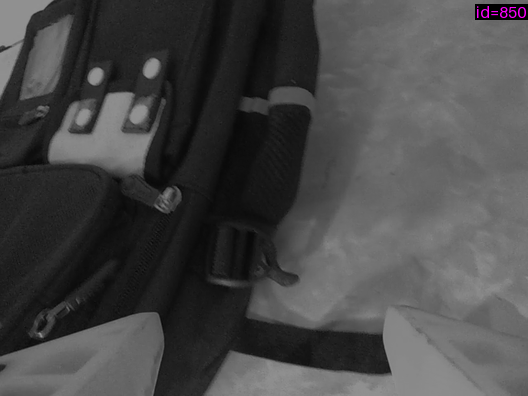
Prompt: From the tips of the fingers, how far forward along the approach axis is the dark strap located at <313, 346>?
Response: 8.6 cm

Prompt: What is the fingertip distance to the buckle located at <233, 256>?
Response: 8.3 cm

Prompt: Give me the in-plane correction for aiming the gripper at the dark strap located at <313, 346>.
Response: right: 3.0 cm, down: 11.0 cm

